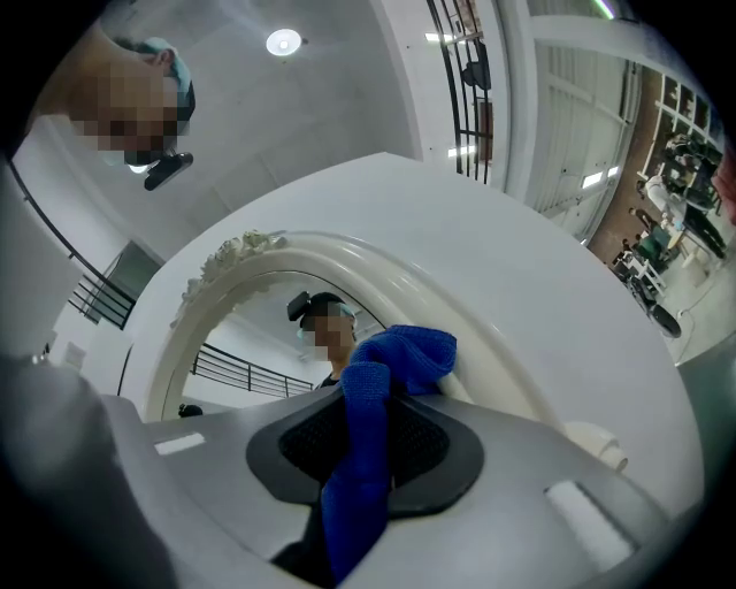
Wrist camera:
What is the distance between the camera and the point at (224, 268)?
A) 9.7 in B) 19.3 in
A)
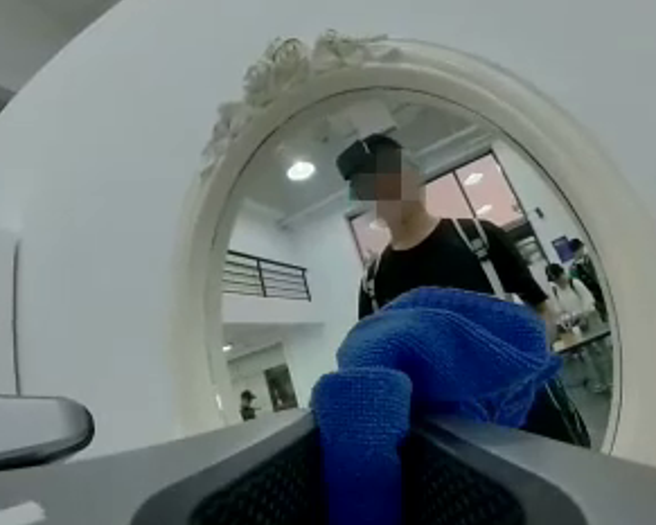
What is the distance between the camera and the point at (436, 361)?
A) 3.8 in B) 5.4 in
A)
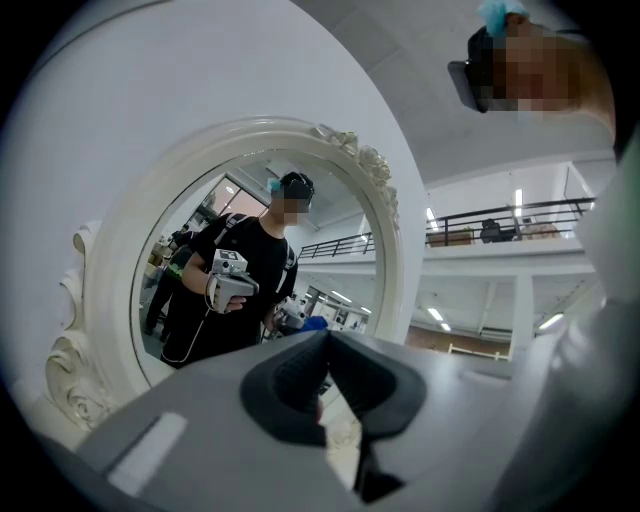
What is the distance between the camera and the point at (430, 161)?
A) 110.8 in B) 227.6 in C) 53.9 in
A)
